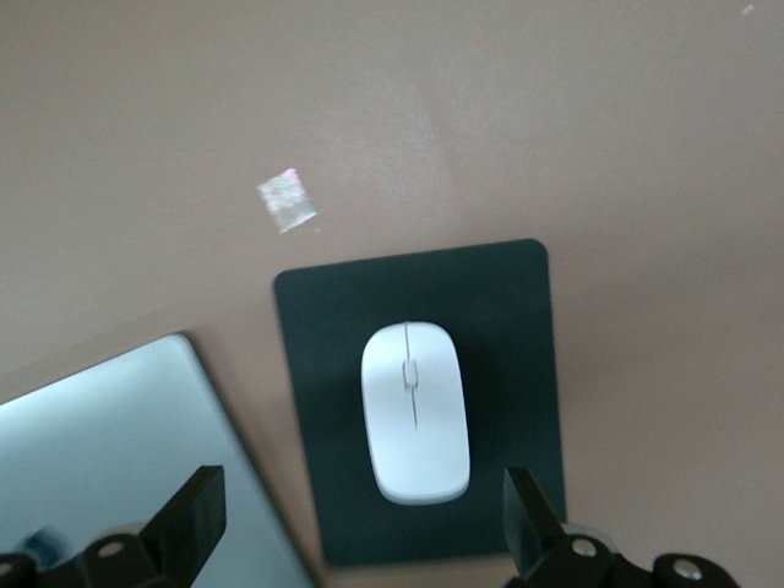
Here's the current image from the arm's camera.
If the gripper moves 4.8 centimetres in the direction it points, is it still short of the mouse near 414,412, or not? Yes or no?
Yes
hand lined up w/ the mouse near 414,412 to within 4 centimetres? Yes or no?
Yes
